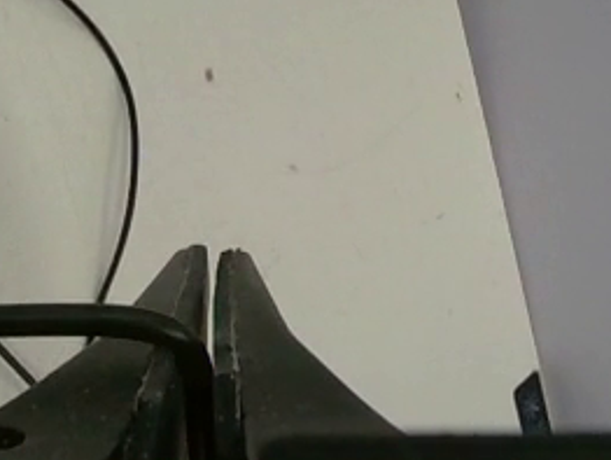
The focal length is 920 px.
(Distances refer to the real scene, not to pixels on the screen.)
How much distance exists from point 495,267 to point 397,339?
4.29 inches

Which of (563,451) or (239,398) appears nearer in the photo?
(563,451)

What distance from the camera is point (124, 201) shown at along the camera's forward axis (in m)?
0.429

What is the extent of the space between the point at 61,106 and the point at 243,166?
11.0 cm

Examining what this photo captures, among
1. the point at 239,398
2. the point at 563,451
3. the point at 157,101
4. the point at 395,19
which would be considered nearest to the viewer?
the point at 563,451

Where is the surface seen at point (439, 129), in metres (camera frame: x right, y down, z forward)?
(0.086, -0.065, 0.593)

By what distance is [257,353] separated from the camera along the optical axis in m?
0.099

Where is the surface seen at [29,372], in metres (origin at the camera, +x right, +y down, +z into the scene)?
(-0.121, 0.062, 0.395)

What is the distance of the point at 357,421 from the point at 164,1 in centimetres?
39.3

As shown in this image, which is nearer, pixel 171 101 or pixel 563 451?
pixel 563 451

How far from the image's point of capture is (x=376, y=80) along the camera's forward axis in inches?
21.66

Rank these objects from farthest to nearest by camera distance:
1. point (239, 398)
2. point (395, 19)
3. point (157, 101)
point (395, 19), point (157, 101), point (239, 398)

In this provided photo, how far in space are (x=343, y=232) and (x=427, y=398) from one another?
0.422ft

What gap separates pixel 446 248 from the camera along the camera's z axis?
598mm

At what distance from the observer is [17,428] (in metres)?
0.077

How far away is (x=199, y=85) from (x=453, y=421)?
28.6 cm

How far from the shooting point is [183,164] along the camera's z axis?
1.486ft

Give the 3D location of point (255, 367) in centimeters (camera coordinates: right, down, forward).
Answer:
(-0.5, 1.4, 9.5)

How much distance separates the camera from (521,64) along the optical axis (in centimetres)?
59.9

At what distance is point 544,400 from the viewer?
681mm

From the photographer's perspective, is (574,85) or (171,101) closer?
(171,101)

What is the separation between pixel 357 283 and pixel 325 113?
10.1 cm

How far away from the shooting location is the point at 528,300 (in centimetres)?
66.6
